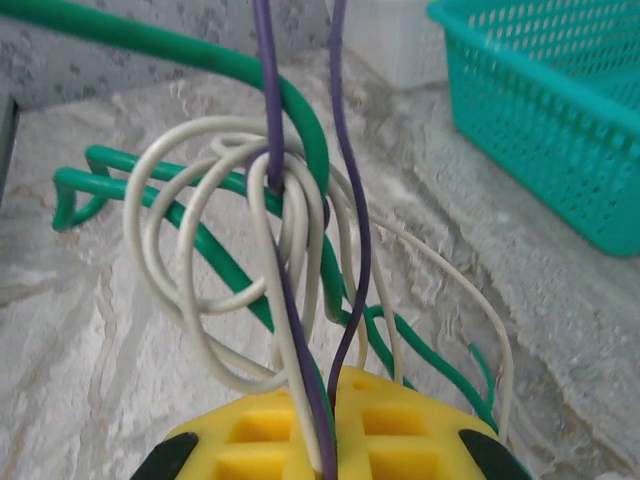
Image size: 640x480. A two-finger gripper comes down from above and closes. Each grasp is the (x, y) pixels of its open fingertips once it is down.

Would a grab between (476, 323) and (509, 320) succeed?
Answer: Yes

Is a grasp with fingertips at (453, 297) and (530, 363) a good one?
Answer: No

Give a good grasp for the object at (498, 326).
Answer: [[454, 330], [538, 330]]

